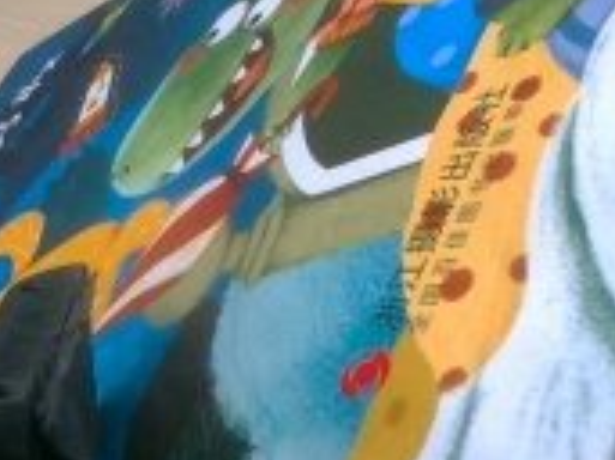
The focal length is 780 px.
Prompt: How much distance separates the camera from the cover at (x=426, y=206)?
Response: 9.3 cm.

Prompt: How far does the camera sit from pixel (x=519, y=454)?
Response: 6.7 cm.

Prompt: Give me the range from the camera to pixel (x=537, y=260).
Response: 7.9 cm.

